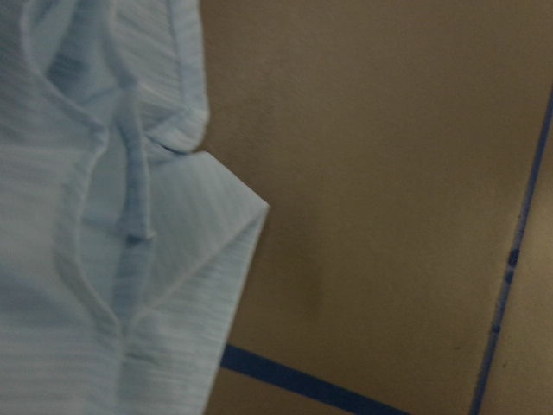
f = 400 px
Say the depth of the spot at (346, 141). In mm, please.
215 mm
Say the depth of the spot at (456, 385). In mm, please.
251 mm
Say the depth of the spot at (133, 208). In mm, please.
153 mm
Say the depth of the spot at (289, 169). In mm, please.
195 mm
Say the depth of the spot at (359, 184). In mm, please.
218 mm
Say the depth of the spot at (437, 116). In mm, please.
256 mm
